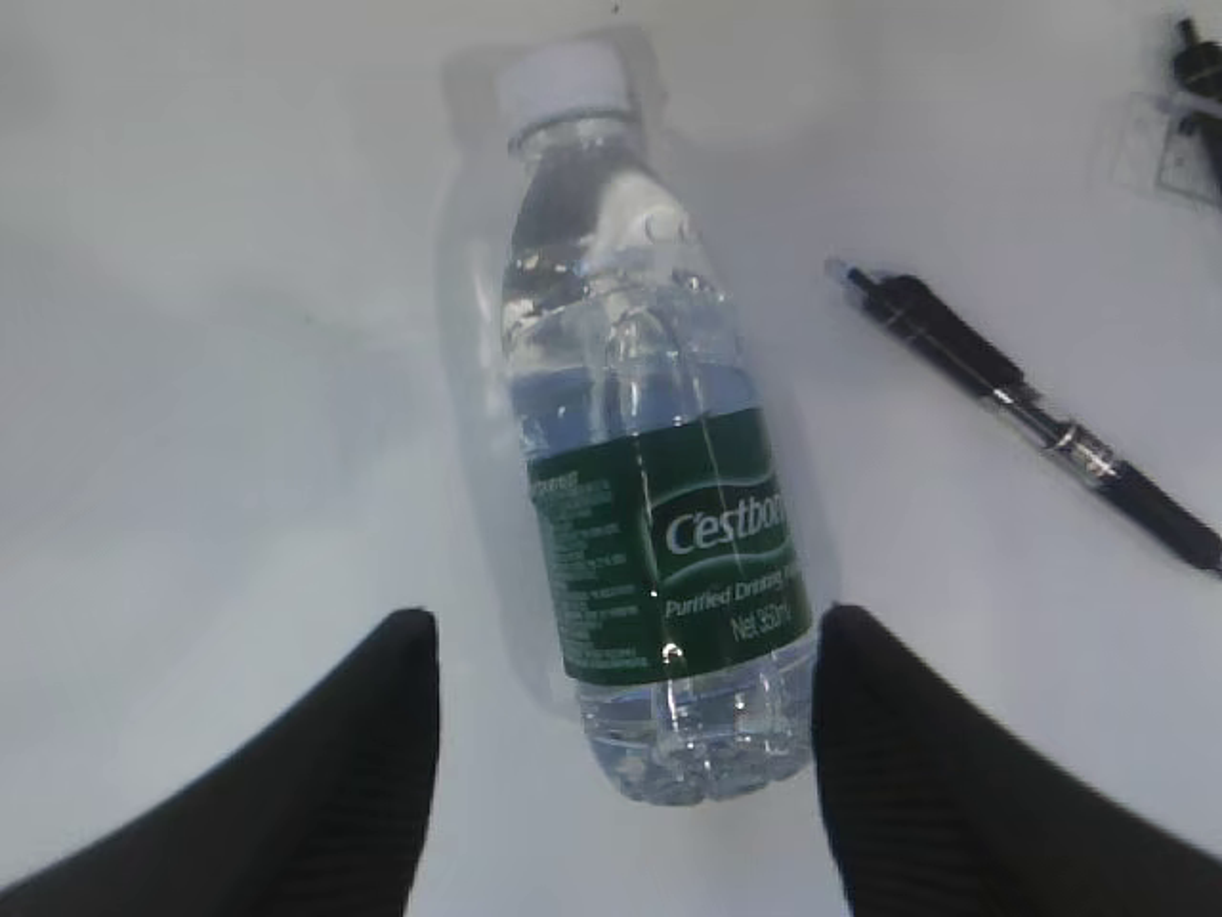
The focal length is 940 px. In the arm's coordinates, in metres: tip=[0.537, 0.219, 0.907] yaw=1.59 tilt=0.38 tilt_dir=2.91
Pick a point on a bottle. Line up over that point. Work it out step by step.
Bottle: pixel (669, 549)
Going straight down, the gripper lands at: (585, 569)
Error right in the image ≈ 0.017 m
Error up in the image ≈ 0.005 m
Image right, in the arm's axes = (cos(yaw), sin(yaw)) = (cos(1.59), sin(1.59)) = (-0.019, 1.000)
Image up, in the arm's axes = (-sin(yaw), cos(yaw)) = (-1.000, -0.019)
Move = error right · image right + error up · image up = 0.017 · (-0.019, 1.000) + 0.005 · (-1.000, -0.019) = (-0.005, 0.017) m
Target = tip + move = (0.537, 0.219) + (-0.005, 0.017) = (0.532, 0.236) m
Length of the move = √((-0.005)² + 0.017²) = 0.018 m
Lined up before moving (within 0.02 m)? 0.018 < 0.02, so yes
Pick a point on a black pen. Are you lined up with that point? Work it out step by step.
Black pen: pixel (902, 304)
Going straight down, the gripper lands at: (585, 569)
Error right in the image ≈ 0.090 m
Error up in the image ≈ 0.066 m
Image right, in the arm's axes = (cos(yaw), sin(yaw)) = (cos(1.59), sin(1.59)) = (-0.019, 1.000)
Image up, in the arm's axes = (-sin(yaw), cos(yaw)) = (-1.000, -0.019)
Move = error right · image right + error up · image up = 0.090 · (-0.019, 1.000) + 0.066 · (-1.000, -0.019) = (-0.068, 0.089) m
Target = tip + move = (0.537, 0.219) + (-0.068, 0.089) = (0.469, 0.308) m
Length of the move = √((-0.068)² + 0.089²) = 0.112 m
Lined up (within 0.02 m)? 0.112 ≥ 0.02, so no
